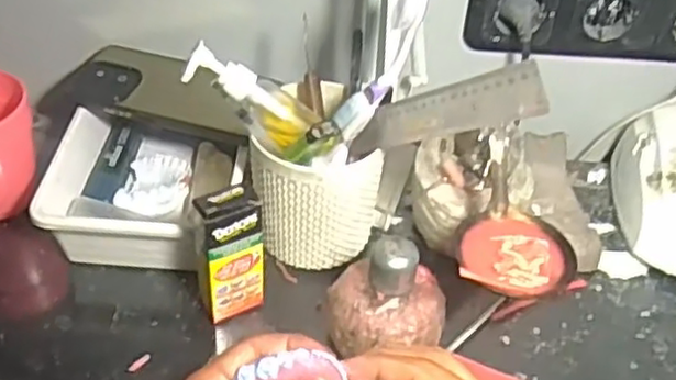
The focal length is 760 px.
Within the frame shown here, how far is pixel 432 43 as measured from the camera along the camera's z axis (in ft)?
2.081

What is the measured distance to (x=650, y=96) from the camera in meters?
0.672

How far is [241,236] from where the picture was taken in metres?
0.485

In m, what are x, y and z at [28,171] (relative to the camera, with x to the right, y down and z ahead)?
(-0.238, -0.014, 0.576)

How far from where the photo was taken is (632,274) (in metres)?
0.591

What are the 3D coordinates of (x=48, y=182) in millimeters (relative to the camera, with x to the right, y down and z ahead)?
(-208, -5, 541)

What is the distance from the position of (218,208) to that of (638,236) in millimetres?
321

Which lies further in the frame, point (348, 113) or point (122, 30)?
point (122, 30)

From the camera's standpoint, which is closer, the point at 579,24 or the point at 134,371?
the point at 134,371

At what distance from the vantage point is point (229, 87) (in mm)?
493

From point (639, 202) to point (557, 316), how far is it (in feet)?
0.373

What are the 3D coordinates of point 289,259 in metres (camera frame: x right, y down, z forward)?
(-0.036, 0.052, 0.565)

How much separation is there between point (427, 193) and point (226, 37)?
8.82 inches

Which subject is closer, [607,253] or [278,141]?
[278,141]

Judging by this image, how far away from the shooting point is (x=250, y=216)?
480 mm

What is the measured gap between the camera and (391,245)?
1.573 feet

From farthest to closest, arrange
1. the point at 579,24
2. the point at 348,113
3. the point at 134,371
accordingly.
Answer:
the point at 579,24
the point at 134,371
the point at 348,113

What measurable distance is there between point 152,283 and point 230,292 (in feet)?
0.236

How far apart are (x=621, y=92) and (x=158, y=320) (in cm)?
44.6

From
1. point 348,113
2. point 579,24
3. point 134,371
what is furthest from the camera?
point 579,24

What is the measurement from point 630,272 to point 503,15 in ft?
0.726

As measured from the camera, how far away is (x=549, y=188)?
0.635m

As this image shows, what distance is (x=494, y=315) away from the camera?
551 mm
